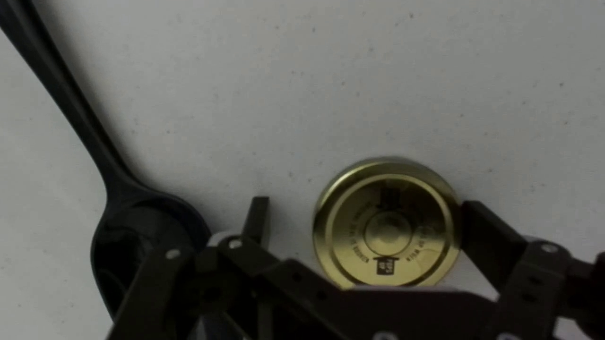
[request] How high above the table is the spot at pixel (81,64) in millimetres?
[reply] Its height is 0 mm.
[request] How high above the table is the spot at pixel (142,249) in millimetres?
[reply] It's 19 mm up.
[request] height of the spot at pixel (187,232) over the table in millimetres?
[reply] It's 16 mm up.
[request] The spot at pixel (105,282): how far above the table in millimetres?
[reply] It's 19 mm up.
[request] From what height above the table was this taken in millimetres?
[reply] It's 152 mm up.
